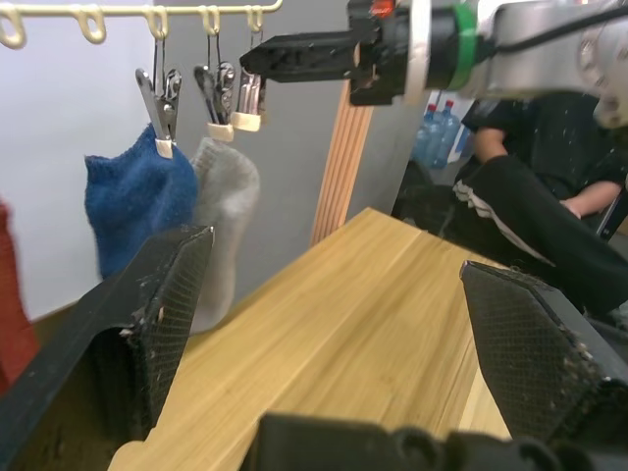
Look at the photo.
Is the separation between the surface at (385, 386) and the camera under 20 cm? no
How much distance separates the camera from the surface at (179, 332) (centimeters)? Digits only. 7.7
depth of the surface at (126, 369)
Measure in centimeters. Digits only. 6.3
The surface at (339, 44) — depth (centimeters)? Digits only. 23.2
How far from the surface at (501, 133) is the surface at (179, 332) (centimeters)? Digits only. 103.8
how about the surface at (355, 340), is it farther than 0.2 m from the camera yes
